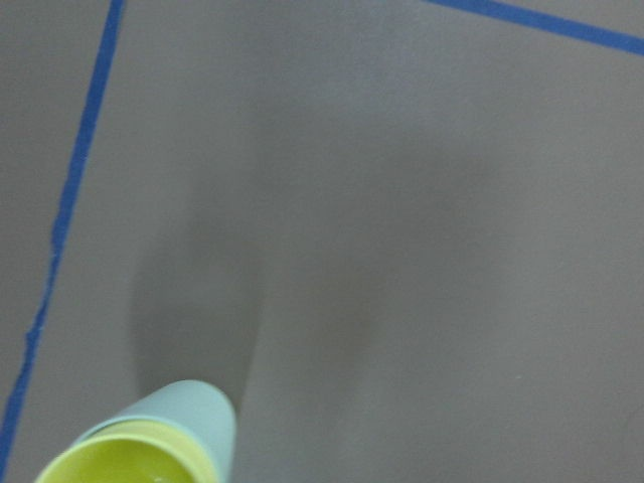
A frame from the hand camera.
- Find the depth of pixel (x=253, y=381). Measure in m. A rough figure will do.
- 0.30 m
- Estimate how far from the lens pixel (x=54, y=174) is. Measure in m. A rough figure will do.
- 0.29 m
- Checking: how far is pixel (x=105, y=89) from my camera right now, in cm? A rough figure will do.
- 29 cm
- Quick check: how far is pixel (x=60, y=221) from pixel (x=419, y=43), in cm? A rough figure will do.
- 25 cm
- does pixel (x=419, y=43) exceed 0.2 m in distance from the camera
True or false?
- True
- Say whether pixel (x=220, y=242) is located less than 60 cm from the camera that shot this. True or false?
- True
